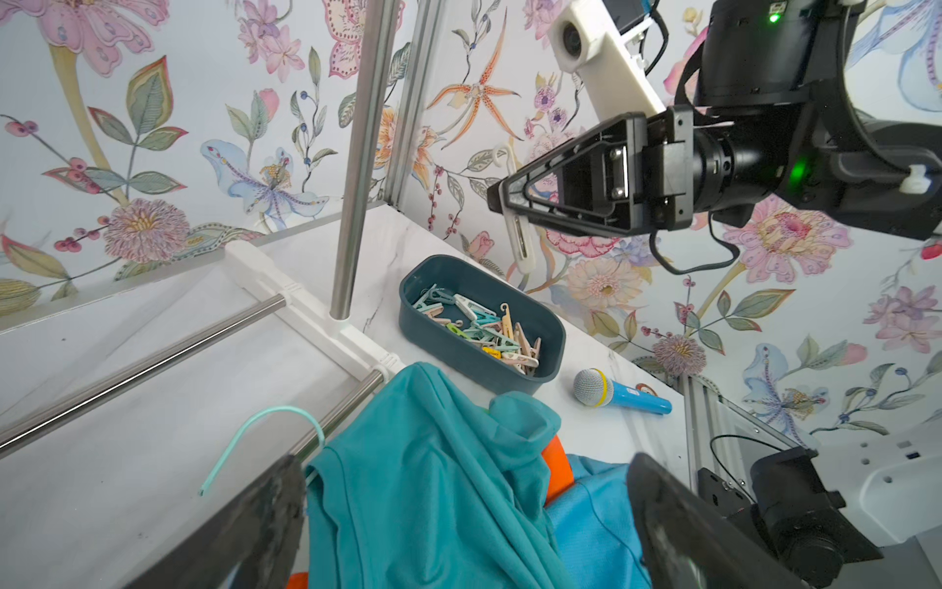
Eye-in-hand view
Q: The orange garment @ 554,455 sideways from the fingers: how far? Answer in a sentence.
A: I need to move sideways to line up with the orange garment @ 554,455, and the move is 7.6 centimeters right.
Q: How far to the left or right of where the gripper is pointing is the blue toy microphone @ 596,389? Answer in a sentence.
A: With respect to the gripper tips, the lateral displacement of the blue toy microphone @ 596,389 is 18.6 centimeters right.
Q: What distance along the pointing axis separates the jaws from the orange garment @ 554,455? Answer in a sentence.
A: Along the gripper's pointing direction, the orange garment @ 554,455 lies ahead of the fingertips by 12.9 centimeters.
Q: What is the depth value of the blue toy microphone @ 596,389? Answer in a sentence.
A: In camera coordinates, the blue toy microphone @ 596,389 has a depth of 47.0 centimeters.
